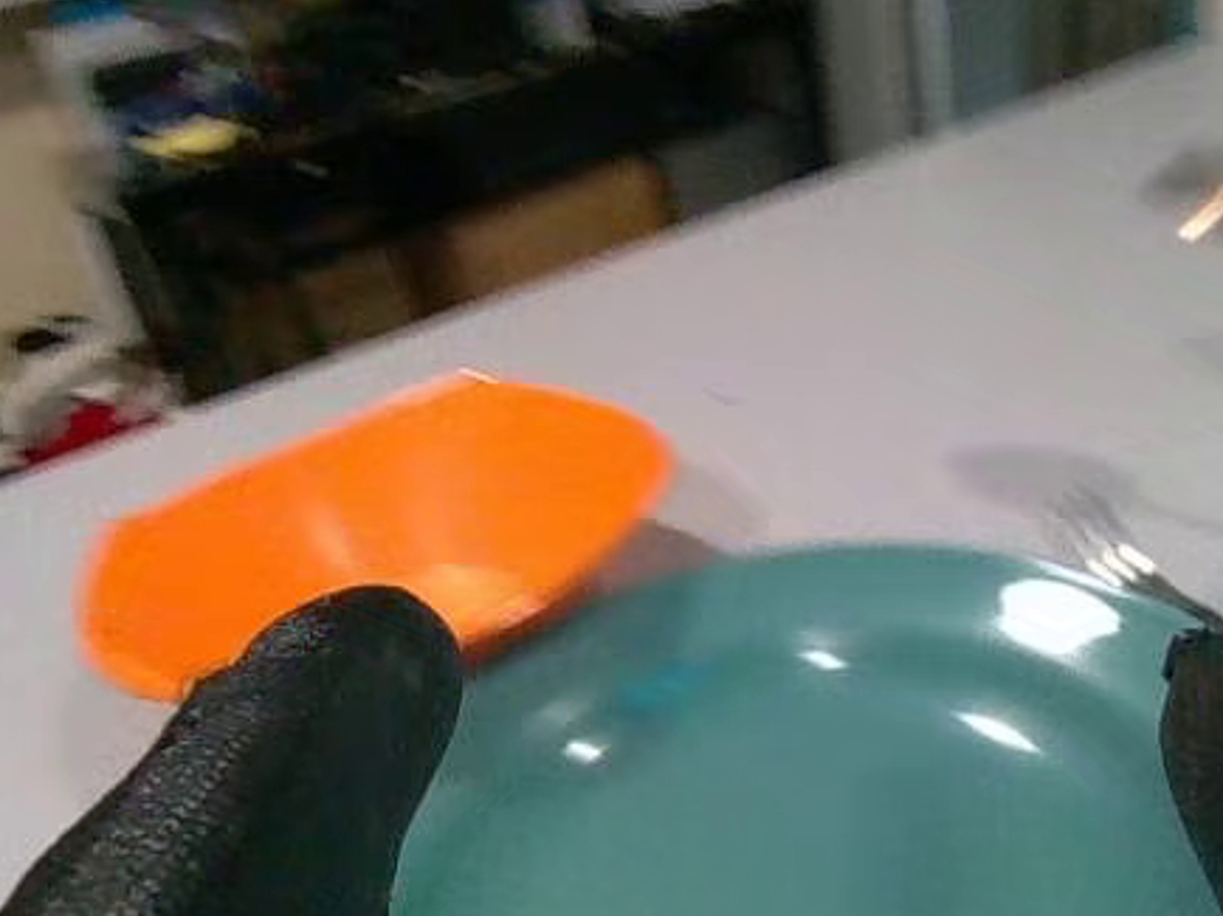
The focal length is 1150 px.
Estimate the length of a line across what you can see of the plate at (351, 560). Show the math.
Actual size: about 17.0 cm
Edge pixels: (102, 672), (650, 427)
Size in pixels = sqrt((650 - 102)^2 + (672 - 427)^2) = 600 px
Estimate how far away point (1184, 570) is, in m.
0.337
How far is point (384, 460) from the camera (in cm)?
42.1
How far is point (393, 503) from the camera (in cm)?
41.6
